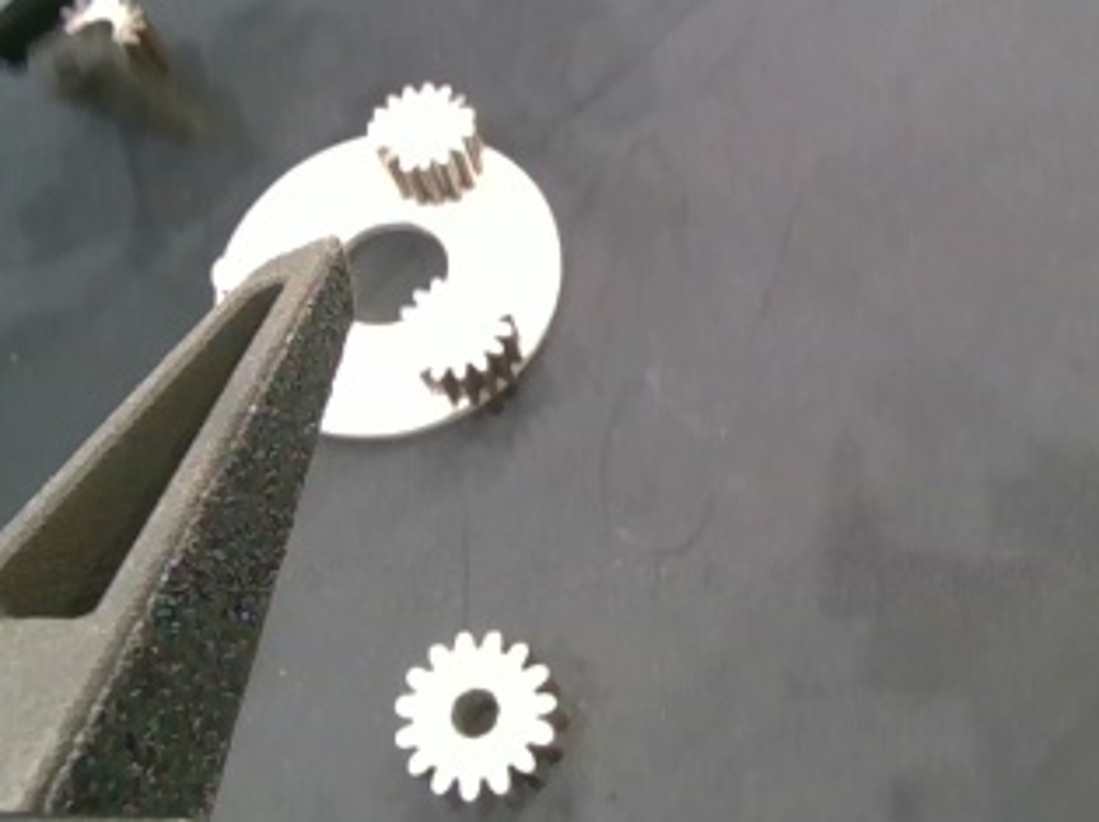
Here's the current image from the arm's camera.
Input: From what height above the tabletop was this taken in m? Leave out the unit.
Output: 0.393
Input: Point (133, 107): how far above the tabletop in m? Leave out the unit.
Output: 0.000
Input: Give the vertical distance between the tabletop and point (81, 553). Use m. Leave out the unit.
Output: 0.312
